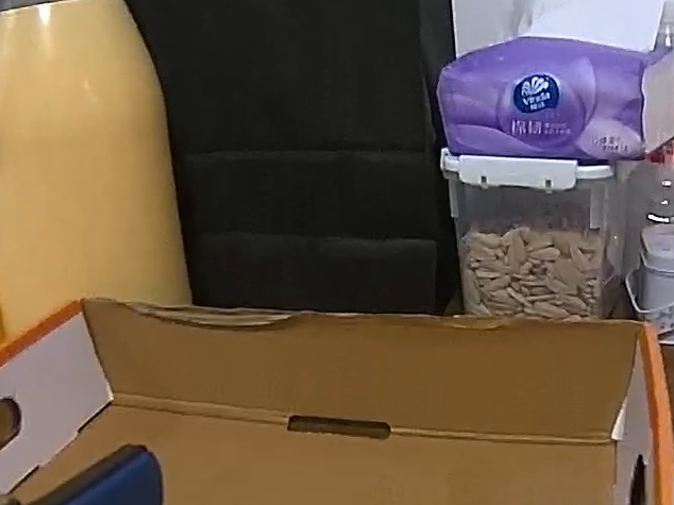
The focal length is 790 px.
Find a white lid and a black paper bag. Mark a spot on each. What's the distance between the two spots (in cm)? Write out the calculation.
White lid: at (535, 173), depth ≈ 48.8 cm
Black paper bag: at (292, 5), depth ≈ 52.9 cm
Gap in the image plane ≈ 20.4 cm
Depth gap = 52.9 − 48.8 = 4.1 cm
Distance = √(gap in the image plane² + depth gap²) = √(20.4² + 4.1²) = 20.8 cm
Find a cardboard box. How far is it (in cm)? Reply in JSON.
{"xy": [327, 456], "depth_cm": 40.8}
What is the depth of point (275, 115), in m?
0.558
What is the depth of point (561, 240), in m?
0.511
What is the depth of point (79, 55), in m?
0.444
